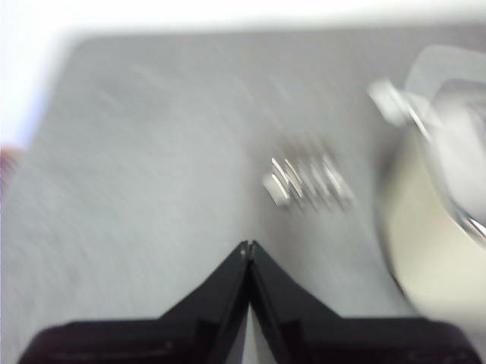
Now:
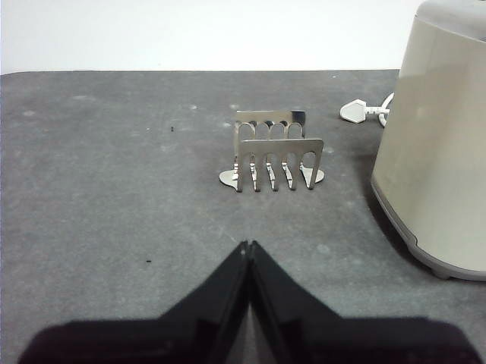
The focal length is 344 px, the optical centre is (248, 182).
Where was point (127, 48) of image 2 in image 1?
[184, 12]
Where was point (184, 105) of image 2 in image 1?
[239, 91]
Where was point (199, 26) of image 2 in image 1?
out of view
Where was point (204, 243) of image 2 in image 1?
hidden
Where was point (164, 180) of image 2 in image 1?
[229, 190]
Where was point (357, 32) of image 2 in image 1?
out of view
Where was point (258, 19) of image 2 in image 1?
out of view
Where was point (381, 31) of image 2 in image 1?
out of view
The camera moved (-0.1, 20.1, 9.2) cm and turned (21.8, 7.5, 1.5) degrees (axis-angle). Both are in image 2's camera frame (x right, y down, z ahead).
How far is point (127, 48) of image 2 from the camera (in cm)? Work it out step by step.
In image 1: (184, 12)
Lens distortion: small
Without the rotation = (184, 12) rotated by (-21.8, -7.5, -1.5) degrees = (142, 154)
Shift in y = 154 - 48 = 106 px
Pixels from centre = 154 - 182 = -28 px
Depth = (focal length × move down - pixels from centre × move ahead) / shift = (344 × 20.1 - (-28) × 9.2) / 106 = (6914.4 - (-257.6)) / 106 = 7172 / 106 = 67.7 cm
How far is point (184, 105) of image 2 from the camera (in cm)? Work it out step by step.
In image 1: (239, 91)
Lens distortion: small
Without the rotation = (239, 91) rotated by (-21.8, -7.5, -1.5) degrees = (193, 225)
Shift in y = 225 - 105 = 120 px
Pixels from centre = 225 - 182 = 43 px
Depth = (focal length × move down - pixels from centre × move ahead) / shift = (344 × 20.1 - 43 × 9.2) / 120 = (6914.4 - 395.6) / 120 = 6518.8 / 120 = 54.3 cm
